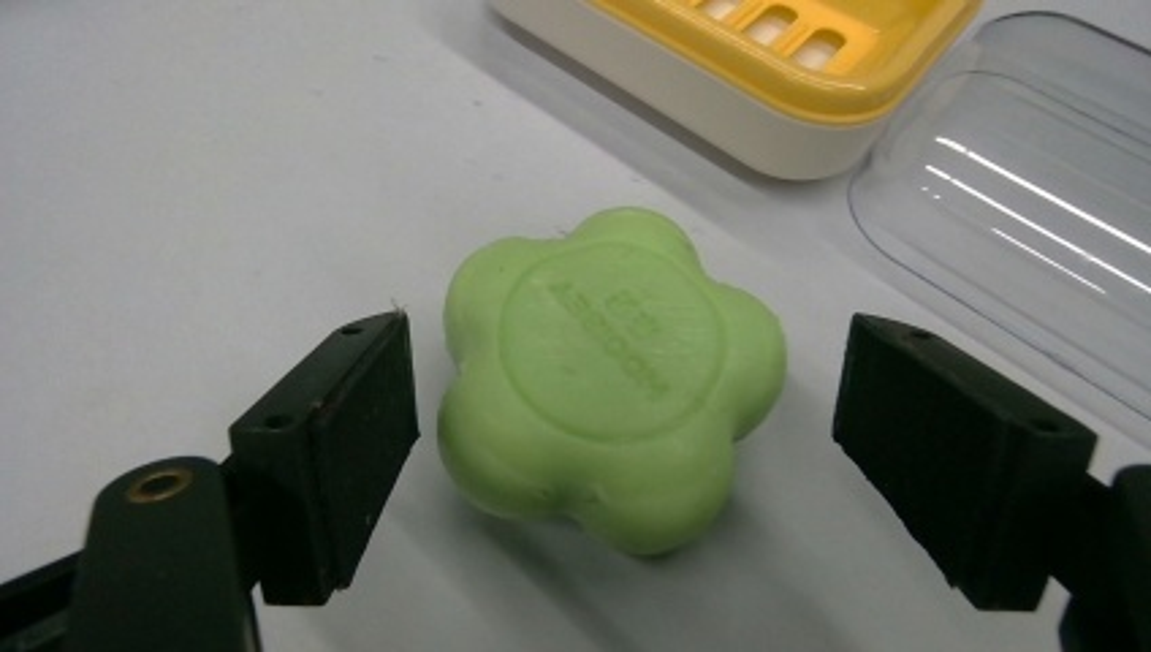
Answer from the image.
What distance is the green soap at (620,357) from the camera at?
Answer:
98 millimeters
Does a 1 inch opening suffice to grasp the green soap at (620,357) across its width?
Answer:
nope
